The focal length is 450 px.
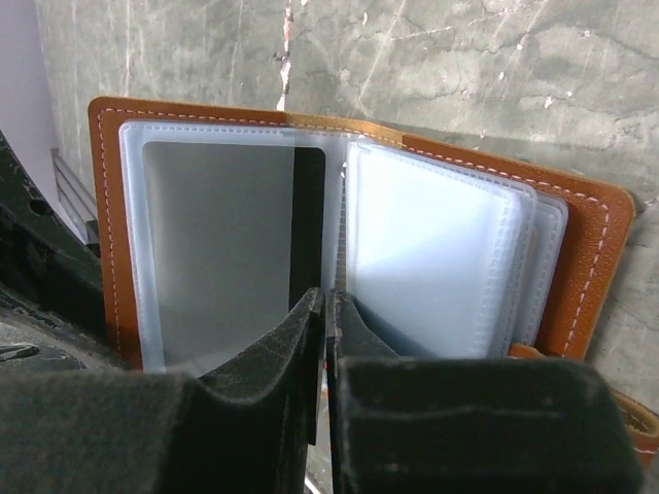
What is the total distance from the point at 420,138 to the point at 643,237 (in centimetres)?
5.5

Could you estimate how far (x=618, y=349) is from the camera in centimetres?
9.0

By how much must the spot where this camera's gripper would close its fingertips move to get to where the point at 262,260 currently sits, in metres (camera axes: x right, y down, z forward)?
(-0.021, -0.013, -0.006)

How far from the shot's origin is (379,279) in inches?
4.95

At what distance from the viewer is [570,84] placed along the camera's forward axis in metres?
0.086

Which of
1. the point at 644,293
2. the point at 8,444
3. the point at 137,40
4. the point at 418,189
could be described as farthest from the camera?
the point at 137,40

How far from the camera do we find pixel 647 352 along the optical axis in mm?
86

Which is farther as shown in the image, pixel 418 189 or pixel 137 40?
pixel 137 40

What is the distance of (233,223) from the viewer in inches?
5.42

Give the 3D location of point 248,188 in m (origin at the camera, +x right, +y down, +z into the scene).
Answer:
(-0.024, -0.017, 0.134)

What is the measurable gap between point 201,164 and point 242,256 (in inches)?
1.23

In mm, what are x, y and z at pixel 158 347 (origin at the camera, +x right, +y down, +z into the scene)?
(-58, 34, 153)

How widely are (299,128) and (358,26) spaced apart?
0.111ft

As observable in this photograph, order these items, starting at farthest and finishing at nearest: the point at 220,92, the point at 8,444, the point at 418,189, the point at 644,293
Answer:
the point at 220,92 → the point at 418,189 → the point at 644,293 → the point at 8,444

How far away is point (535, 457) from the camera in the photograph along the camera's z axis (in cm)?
2.9

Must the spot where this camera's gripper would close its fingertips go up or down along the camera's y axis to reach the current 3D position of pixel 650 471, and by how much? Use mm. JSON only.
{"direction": "down", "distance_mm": 29}

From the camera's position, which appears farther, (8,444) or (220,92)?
(220,92)

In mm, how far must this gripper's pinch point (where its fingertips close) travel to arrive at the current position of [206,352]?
46

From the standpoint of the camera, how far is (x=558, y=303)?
3.71 inches

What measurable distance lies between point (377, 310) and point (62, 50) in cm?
46.7

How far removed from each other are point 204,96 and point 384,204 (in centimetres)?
13.5

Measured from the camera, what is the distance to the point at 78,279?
16.7cm

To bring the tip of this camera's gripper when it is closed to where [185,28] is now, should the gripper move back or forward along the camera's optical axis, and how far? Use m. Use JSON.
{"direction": "forward", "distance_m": 0.066}

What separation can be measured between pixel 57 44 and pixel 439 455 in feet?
1.809

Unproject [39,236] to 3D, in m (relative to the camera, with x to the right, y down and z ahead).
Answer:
(-0.110, -0.004, 0.173)

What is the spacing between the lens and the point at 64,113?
496mm

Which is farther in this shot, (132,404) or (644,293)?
(644,293)
